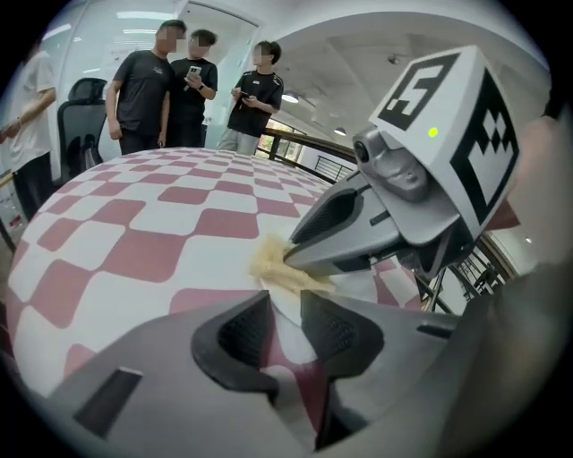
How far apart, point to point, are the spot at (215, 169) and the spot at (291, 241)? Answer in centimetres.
35.7 cm
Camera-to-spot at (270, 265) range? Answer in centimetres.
12.4 cm
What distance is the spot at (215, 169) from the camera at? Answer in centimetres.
36.2 cm
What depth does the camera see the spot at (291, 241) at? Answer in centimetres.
13.9 cm
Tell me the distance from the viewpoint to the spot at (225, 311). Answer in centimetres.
7.3 cm
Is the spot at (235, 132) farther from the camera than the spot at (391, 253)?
yes
